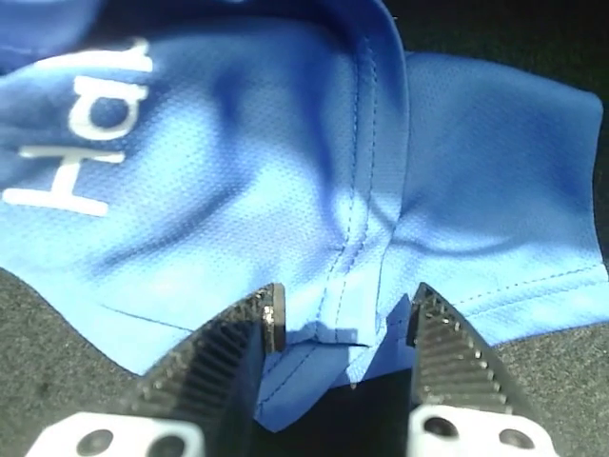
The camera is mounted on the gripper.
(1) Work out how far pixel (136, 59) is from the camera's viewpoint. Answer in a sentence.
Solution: The depth is 141 mm.
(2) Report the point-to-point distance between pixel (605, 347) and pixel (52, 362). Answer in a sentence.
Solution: They're about 198 mm apart.
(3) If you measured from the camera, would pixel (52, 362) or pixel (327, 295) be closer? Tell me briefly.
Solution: Closer: pixel (327, 295)
